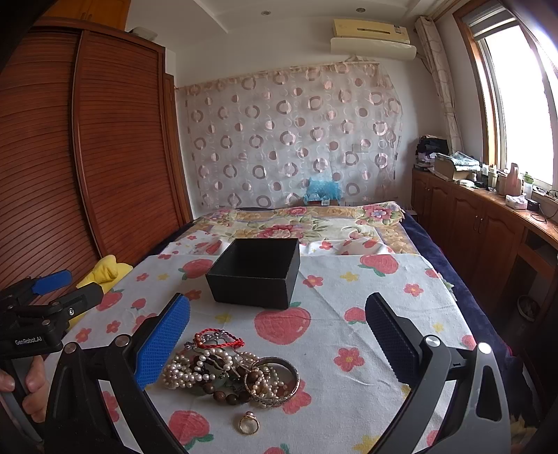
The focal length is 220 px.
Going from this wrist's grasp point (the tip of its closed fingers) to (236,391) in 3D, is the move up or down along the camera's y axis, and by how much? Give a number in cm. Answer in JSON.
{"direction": "down", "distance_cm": 13.4}

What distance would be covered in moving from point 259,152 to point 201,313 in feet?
6.511

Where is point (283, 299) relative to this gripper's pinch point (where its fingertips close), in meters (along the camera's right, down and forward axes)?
(0.007, 0.055, 0.168)

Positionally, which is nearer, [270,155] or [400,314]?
[400,314]

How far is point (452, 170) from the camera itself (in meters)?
1.147

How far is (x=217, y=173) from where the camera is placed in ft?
7.226

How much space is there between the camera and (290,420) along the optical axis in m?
0.152

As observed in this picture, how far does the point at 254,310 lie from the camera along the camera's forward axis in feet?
1.016

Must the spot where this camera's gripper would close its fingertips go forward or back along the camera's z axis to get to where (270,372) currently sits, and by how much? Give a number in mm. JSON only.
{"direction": "forward", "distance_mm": 77}

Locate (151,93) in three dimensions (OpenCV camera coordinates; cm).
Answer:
(-80.4, -89.9, 96.0)

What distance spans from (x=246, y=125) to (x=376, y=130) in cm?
129.6

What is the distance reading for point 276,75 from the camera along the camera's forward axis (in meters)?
1.691

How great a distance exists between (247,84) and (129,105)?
135.2 cm

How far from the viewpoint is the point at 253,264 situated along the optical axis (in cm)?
41.9

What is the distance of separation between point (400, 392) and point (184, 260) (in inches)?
19.54

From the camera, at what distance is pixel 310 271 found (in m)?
0.390

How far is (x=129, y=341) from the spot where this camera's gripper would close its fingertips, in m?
0.090

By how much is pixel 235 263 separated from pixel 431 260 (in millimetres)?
866

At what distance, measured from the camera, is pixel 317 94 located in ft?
5.654

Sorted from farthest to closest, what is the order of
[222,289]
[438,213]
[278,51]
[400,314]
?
[278,51] → [438,213] → [222,289] → [400,314]

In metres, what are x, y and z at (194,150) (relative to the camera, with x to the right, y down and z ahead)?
(-0.930, -0.938, 2.122)

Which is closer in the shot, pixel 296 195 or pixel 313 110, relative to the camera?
pixel 313 110

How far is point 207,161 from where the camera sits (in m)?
2.158

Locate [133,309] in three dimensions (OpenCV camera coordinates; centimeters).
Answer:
(-27.1, 13.8, 32.0)

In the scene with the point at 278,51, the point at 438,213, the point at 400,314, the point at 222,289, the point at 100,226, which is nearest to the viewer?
the point at 400,314

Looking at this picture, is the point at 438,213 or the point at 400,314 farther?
the point at 438,213

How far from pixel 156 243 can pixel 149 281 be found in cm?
87.9
